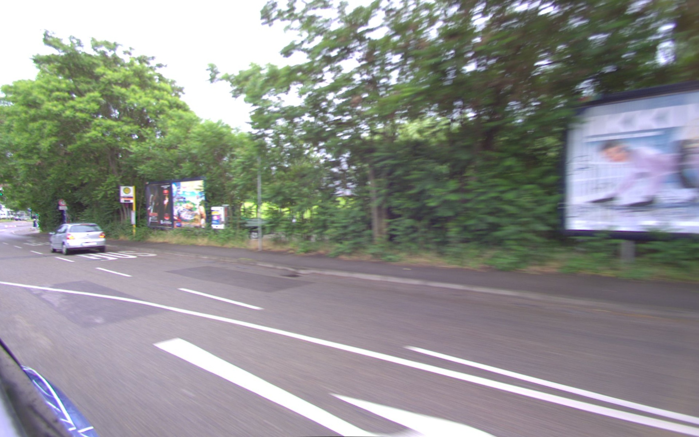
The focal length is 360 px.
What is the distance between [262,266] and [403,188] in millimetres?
4989

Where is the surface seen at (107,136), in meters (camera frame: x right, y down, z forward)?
(-15.36, -5.08, 23.56)

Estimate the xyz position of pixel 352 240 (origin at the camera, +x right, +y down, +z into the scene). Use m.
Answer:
(0.25, 0.68, 10.97)

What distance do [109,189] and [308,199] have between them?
50.8 ft

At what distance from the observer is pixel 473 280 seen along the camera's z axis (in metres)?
7.84

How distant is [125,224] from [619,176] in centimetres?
2615

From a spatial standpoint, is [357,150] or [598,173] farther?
[357,150]

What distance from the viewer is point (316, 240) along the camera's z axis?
12513mm

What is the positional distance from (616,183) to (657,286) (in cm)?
202

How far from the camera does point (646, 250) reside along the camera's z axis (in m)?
6.97

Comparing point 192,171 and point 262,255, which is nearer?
point 262,255

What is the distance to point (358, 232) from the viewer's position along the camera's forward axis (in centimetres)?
1099

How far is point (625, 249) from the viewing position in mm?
7307

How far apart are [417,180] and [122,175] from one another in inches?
935

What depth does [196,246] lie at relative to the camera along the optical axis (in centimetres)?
1797

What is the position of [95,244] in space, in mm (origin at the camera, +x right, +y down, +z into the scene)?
(-11210, 1205, 16379)

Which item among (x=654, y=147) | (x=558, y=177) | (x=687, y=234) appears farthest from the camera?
(x=558, y=177)

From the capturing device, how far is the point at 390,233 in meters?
10.1

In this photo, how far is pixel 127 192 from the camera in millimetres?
23303

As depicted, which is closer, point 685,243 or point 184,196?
point 685,243

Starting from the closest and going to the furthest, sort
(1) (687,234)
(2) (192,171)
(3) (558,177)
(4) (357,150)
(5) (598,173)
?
(1) (687,234) < (5) (598,173) < (3) (558,177) < (4) (357,150) < (2) (192,171)

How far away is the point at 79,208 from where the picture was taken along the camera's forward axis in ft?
106

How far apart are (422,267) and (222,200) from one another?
40.1 feet
